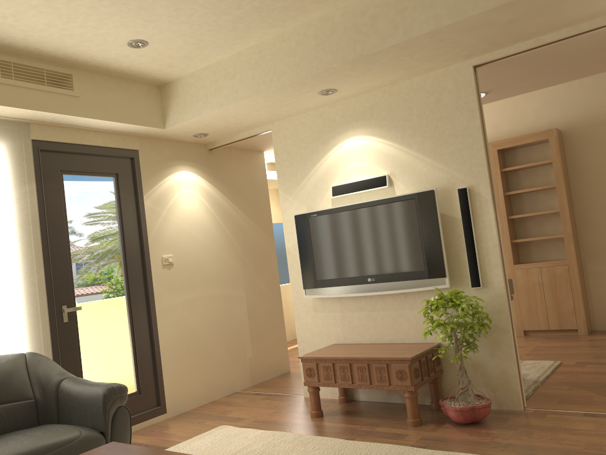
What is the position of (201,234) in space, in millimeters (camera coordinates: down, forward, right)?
(66, 5601, -1030)

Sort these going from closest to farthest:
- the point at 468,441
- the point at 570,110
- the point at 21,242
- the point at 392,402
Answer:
the point at 468,441 < the point at 21,242 < the point at 392,402 < the point at 570,110

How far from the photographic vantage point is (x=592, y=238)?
21.6 ft

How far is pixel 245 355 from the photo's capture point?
588cm

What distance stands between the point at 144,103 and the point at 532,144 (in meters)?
4.70

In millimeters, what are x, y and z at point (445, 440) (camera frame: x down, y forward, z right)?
(1378, 3572, 925)

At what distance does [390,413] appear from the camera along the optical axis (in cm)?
430

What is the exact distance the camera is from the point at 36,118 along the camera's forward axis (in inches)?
166

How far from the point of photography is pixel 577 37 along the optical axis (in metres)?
3.79

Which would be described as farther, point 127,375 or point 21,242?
point 127,375

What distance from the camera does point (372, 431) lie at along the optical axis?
3.92 m

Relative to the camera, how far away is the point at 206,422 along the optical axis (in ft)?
15.3

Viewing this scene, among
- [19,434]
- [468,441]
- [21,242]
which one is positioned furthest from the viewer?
[21,242]

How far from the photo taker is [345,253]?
4.69 m

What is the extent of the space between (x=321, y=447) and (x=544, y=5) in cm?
314

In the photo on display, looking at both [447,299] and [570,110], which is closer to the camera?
[447,299]

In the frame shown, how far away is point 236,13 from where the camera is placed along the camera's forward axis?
3.77m

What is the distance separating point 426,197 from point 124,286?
2707mm

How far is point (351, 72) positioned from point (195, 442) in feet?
9.88

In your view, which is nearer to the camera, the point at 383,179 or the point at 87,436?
the point at 87,436

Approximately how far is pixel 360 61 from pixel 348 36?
0.19 m

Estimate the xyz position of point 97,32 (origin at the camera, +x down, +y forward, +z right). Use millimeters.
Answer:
(-1346, 3789, -1413)

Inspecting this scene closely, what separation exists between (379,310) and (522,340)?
2.77 meters
